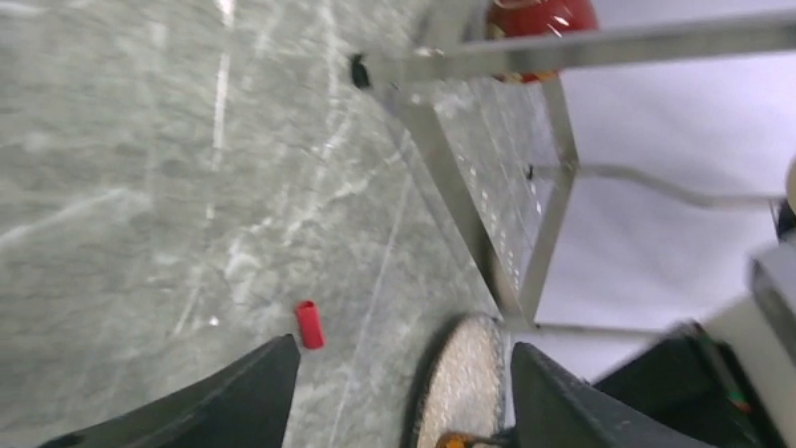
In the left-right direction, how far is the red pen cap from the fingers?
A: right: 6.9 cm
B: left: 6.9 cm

B

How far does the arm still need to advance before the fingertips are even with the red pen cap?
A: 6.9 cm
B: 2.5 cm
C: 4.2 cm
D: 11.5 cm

D

